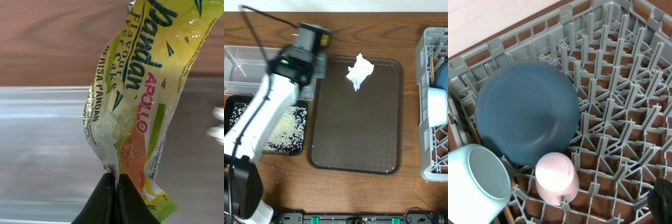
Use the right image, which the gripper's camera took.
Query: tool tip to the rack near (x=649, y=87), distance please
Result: approx 427 mm
